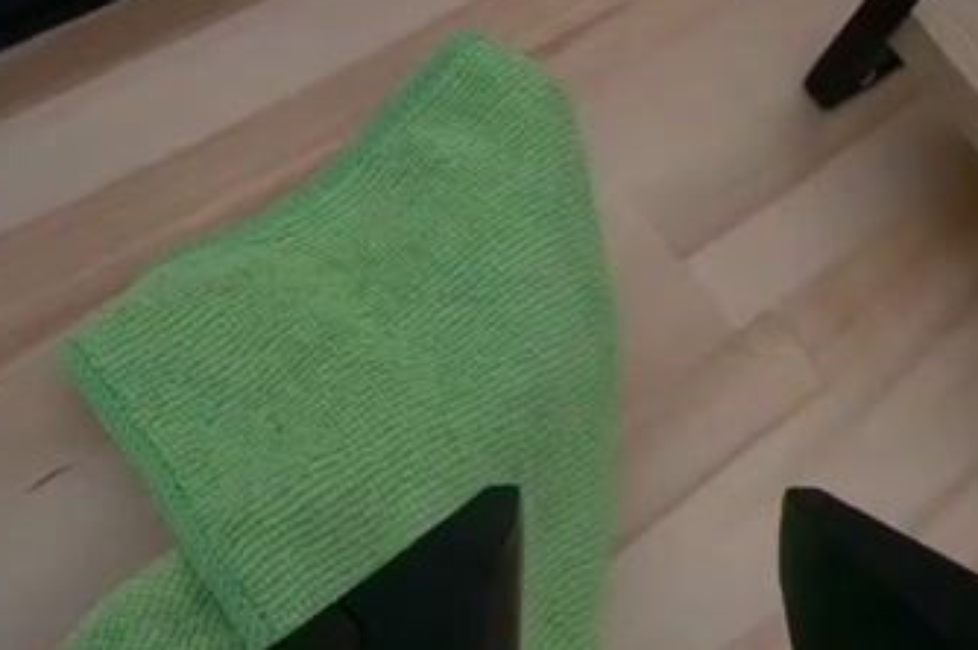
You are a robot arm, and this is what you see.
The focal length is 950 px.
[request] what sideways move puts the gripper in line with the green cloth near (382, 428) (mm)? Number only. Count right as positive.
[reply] -48
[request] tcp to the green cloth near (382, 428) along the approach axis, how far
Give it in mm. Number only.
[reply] 72
